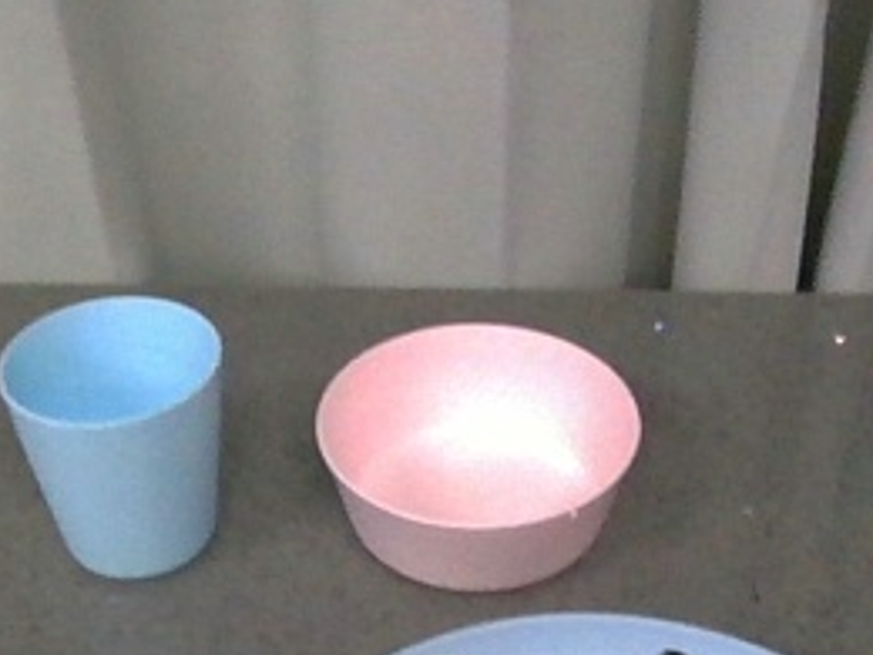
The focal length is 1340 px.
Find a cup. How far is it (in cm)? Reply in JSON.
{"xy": [112, 377], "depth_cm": 49.4}
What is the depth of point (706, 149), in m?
0.612
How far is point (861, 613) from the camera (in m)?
0.475
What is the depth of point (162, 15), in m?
0.598
